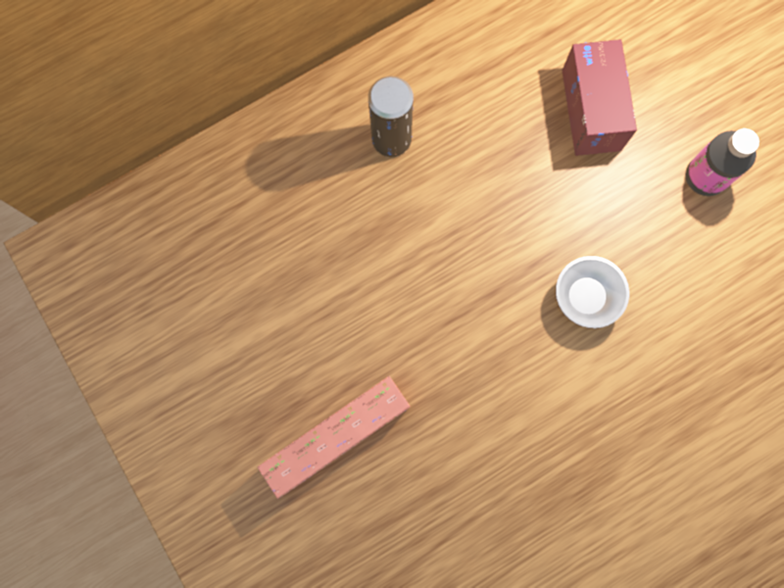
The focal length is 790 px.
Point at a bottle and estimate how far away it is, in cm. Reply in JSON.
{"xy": [722, 162], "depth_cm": 94.4}
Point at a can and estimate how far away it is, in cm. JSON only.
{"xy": [391, 116], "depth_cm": 91.6}
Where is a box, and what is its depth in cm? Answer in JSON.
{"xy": [599, 97], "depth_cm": 98.3}
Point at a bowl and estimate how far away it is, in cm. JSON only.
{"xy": [592, 292], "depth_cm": 100.4}
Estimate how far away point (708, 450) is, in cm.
96.9
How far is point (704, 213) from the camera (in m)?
1.03
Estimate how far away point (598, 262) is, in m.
0.99
